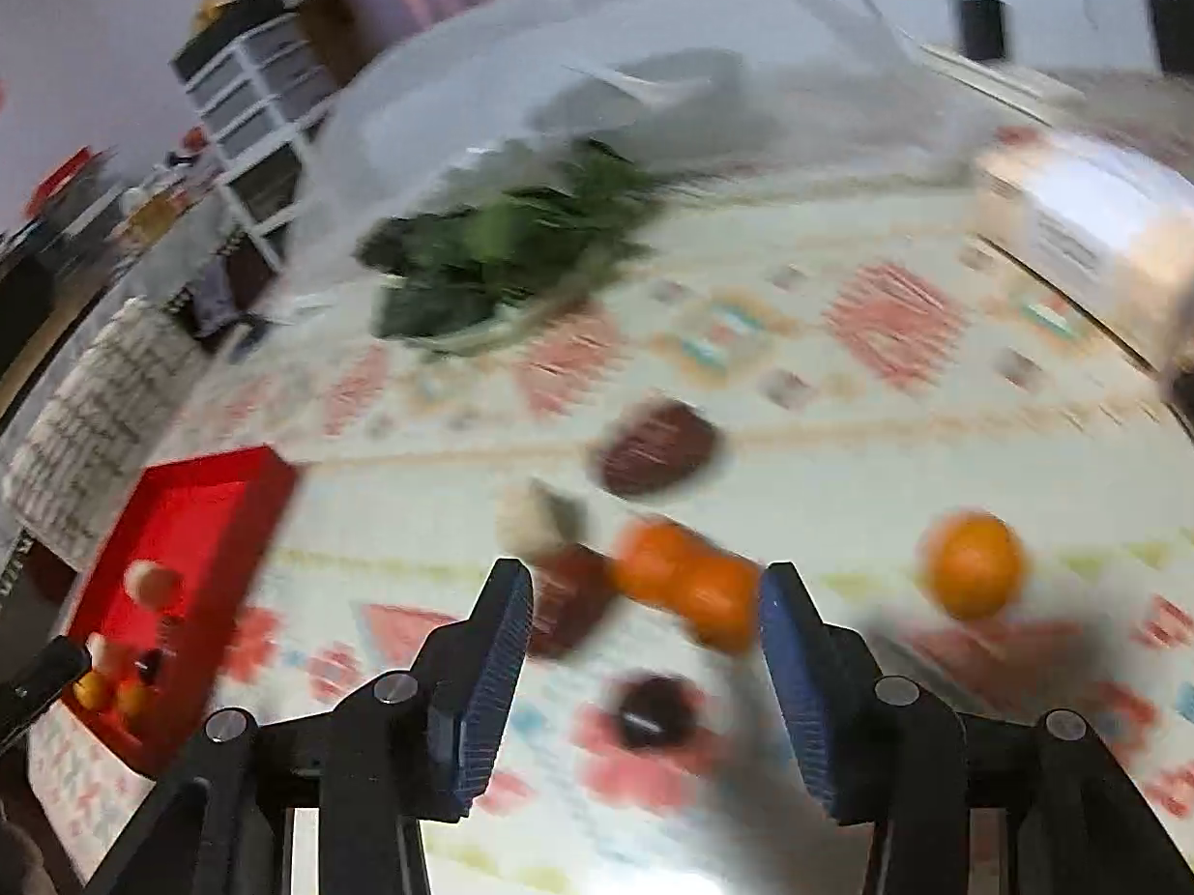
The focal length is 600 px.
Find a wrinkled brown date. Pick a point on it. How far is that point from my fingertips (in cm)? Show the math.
Where the fingertips would meet: at (645, 583), depth ≈ 12.9 cm
Wrinkled brown date: at (662, 445), depth ≈ 24.2 cm
Forward = object depth − fingertip depth = 24.2 − 12.9 = 11.3 cm
Right of the fingertips ≈ 0.8 cm
Down from the fingertips ≈ -2.6 cm
Distance = √(forward² + right² + down²) = √(11.3² + 0.8² + (-2.6)²) = 11.6 cm
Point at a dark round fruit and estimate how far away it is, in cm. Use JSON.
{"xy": [652, 715], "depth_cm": 17.3}
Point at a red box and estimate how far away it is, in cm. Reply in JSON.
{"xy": [206, 514], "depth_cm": 37.5}
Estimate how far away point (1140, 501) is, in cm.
17.2
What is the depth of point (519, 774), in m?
0.190
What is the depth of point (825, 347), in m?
0.284
